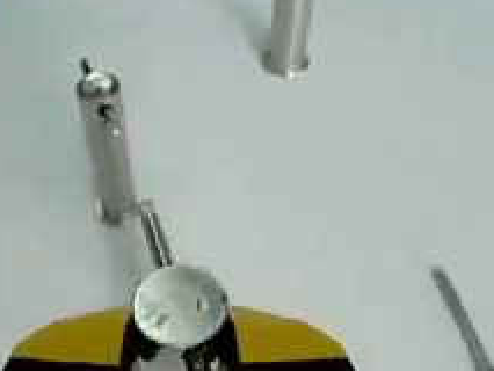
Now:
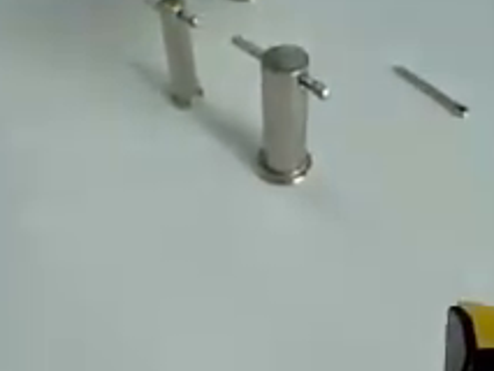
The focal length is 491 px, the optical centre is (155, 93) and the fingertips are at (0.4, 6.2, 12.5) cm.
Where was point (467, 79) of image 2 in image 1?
out of view
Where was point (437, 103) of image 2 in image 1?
[467, 353]
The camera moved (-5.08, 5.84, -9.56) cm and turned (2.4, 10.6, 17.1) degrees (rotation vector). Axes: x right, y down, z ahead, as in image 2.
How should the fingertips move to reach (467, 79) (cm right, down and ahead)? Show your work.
In image 1: out of view, so can't triangulate
Depth by eye ≈ 24.9 cm
Right of the camera ≈ 18.5 cm
Down from the camera ≈ -0.8 cm
From the fingertips = (right, down, depth) - fingertips = (18.5, -0.8, 24.9) - (0.4, 6.2, 12.5) = (18.1, -7.0, 12.4) cm
If I closed now, would that point be between the fingertips? no
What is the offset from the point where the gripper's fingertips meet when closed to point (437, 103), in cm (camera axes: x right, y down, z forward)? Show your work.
In image 1: (467, 353)
Lens distortion: too large to triangulate
Depth by eye ≈ 24.0 cm
Right of the camera ≈ 15.6 cm
Down from the camera ≈ 0.6 cm
From the fingertips = (right, down, depth) - fingertips = (15.6, 0.6, 24.0) - (0.4, 6.2, 12.5) = (15.2, -5.6, 11.5) cm
If I closed now, would that point be between the fingertips? no
